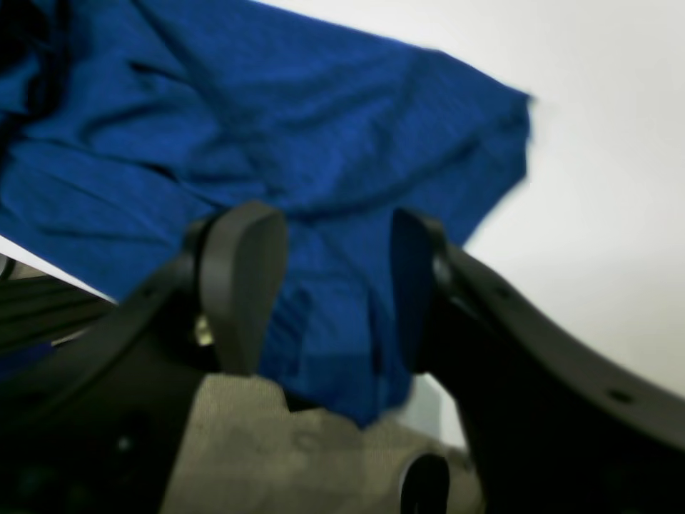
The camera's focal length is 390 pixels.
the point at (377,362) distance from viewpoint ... 0.226 m
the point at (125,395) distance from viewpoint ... 0.064 m
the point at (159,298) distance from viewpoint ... 0.078 m
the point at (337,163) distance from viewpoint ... 0.220 m
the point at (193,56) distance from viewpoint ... 0.227 m
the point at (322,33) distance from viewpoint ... 0.219 m
